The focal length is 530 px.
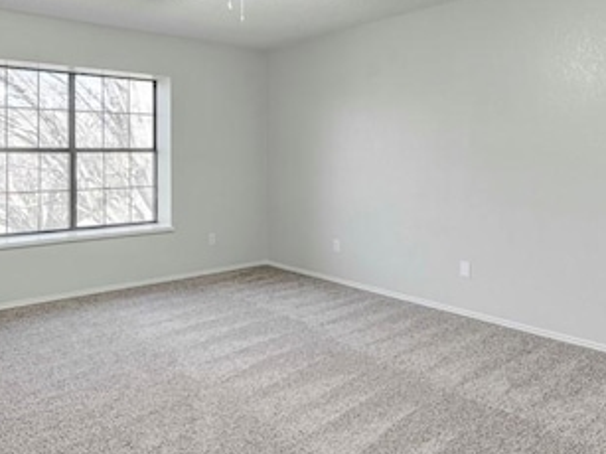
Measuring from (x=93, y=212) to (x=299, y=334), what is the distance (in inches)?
86.3

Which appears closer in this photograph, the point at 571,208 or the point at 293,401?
the point at 293,401

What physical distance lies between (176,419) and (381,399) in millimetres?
1019

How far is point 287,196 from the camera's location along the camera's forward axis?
5.55 m

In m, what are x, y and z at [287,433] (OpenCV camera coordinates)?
(-0.10, 0.88, 2.46)

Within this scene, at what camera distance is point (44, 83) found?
13.4 feet

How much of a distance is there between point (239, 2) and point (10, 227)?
260 cm

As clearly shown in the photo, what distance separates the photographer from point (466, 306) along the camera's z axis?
4.40 m

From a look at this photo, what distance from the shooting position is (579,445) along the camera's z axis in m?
2.61

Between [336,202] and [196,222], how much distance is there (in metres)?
1.35

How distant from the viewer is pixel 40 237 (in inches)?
160

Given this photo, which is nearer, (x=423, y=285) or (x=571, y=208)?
(x=571, y=208)

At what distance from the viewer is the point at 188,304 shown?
421 centimetres

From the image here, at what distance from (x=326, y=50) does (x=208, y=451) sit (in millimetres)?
3797

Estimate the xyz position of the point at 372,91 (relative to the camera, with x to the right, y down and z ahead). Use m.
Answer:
(0.56, -1.19, 4.71)

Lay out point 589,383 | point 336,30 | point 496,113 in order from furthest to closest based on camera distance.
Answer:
point 336,30 > point 496,113 > point 589,383

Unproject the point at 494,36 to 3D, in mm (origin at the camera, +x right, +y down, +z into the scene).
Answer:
(1307, -1369, 3976)

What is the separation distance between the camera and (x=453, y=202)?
437cm

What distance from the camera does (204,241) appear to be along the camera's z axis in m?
5.22

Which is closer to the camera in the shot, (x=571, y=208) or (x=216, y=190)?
(x=571, y=208)

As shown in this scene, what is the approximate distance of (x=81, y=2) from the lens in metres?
3.47

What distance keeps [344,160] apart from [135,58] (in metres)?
2.13

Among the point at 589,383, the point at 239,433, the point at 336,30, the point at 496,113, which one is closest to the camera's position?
the point at 239,433
